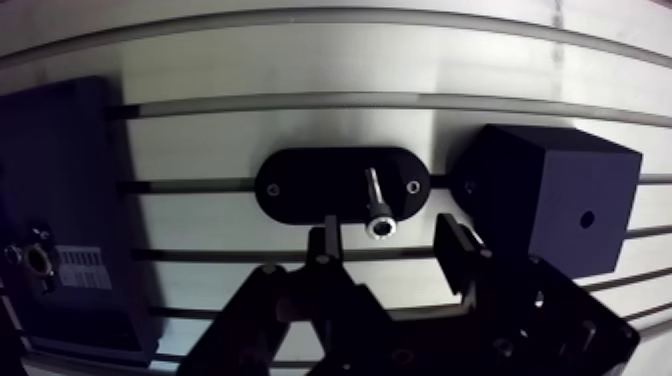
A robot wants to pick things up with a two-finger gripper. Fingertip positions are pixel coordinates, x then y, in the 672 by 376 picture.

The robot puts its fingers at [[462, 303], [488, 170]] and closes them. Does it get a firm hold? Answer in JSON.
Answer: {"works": false, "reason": "slips"}

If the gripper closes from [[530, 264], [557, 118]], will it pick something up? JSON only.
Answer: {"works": true}

